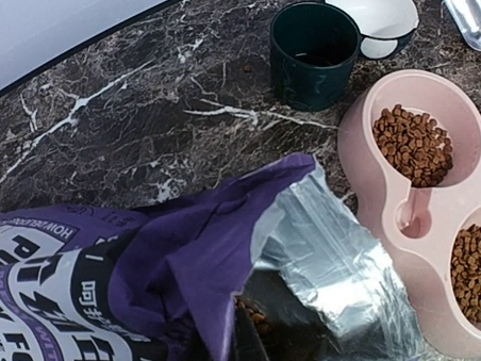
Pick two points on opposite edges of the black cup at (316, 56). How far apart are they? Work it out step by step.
Physical size ~ 11.1 cm
Endpoints: (316, 2), (316, 110)
Apparent size = 110 - 2 = 108 px
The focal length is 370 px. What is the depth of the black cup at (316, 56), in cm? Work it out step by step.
Distance = focal length * physical size / apparent size = 370 * 11.1 / 108 = 38.0 cm
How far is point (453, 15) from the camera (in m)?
0.409
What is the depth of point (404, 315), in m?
0.151
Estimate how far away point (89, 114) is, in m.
0.414
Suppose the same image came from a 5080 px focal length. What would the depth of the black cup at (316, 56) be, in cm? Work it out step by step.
Distance = focal length * physical size / apparent size = 5080 * 11.1 / 108 = 522.1 cm
